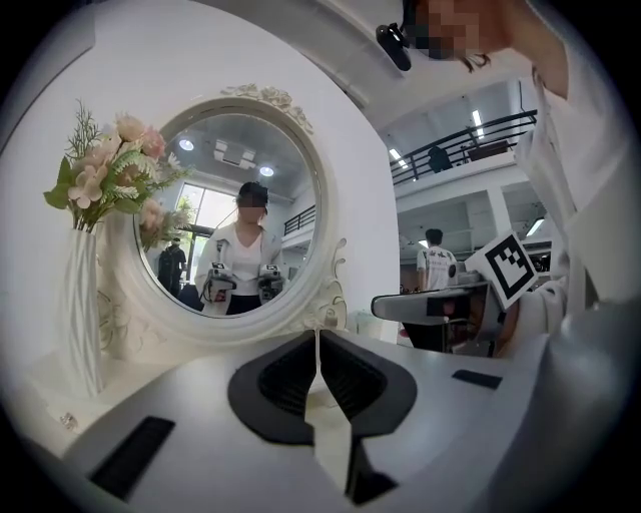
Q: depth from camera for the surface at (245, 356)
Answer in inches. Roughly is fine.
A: 3 in
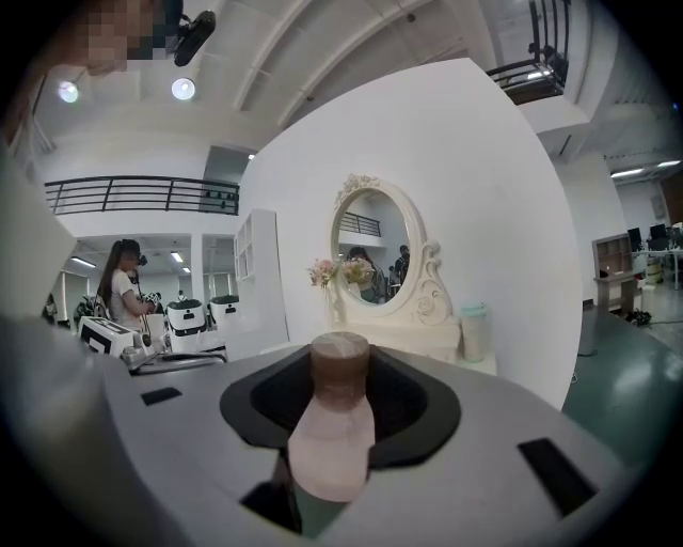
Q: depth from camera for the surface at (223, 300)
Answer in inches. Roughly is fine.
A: 88 in
